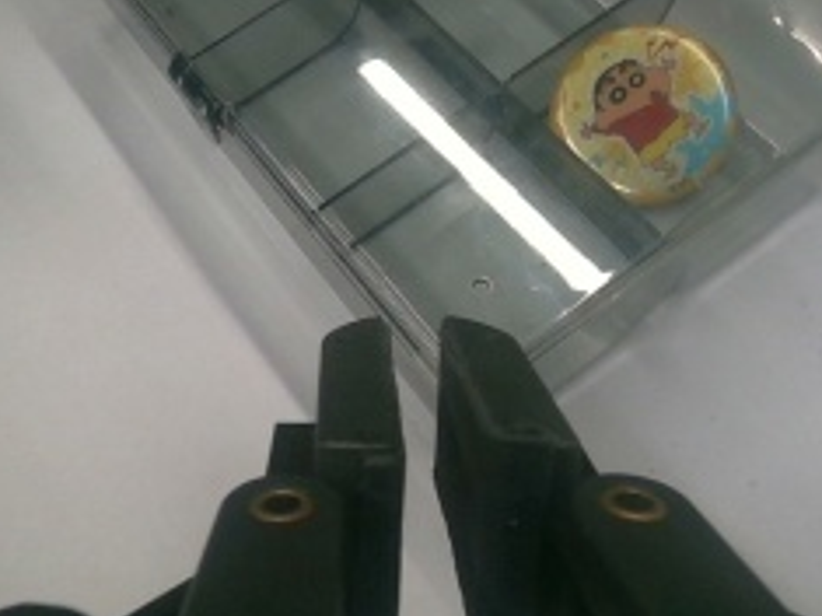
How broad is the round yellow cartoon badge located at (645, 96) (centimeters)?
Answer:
4.2 cm
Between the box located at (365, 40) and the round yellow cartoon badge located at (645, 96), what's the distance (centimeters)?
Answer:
8.2 cm
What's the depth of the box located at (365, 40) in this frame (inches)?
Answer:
8.7 in
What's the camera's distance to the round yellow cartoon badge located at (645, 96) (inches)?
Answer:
7.0 in
